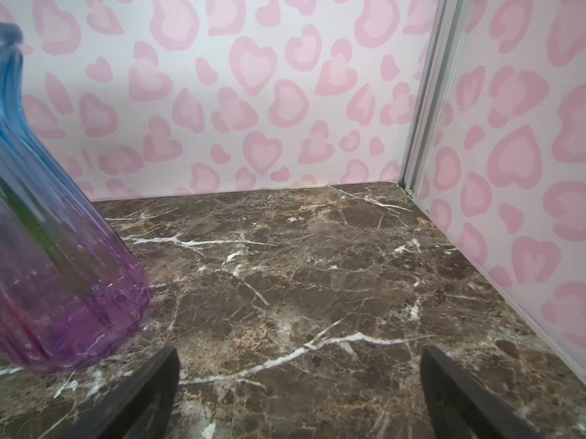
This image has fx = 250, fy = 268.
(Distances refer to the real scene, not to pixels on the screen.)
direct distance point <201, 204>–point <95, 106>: 22.0 centimeters.
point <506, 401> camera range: 18.1 centimeters.
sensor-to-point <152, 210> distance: 41.2 centimeters.
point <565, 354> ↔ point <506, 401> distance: 15.8 centimeters.
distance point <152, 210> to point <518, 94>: 53.5 centimeters.
